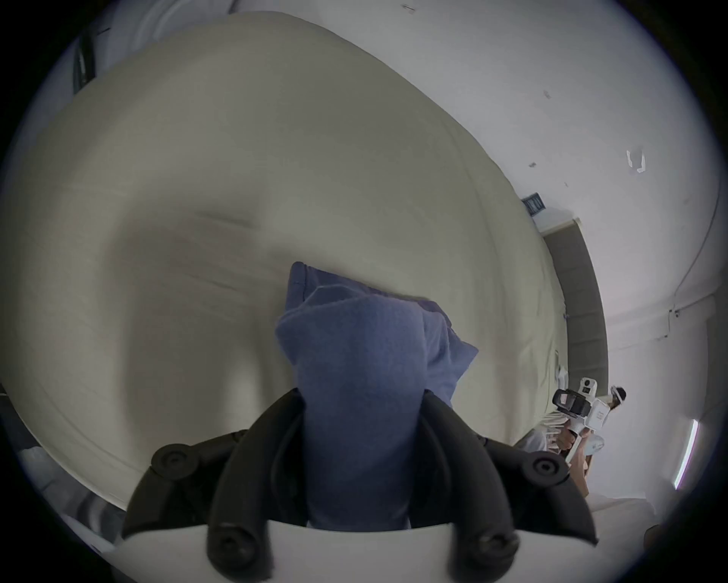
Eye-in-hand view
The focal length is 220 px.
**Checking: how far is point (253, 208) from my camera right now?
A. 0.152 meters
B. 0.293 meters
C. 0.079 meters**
A

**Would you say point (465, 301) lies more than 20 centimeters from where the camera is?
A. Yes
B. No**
A

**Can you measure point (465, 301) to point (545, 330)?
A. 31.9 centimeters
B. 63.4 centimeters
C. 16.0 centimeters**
B

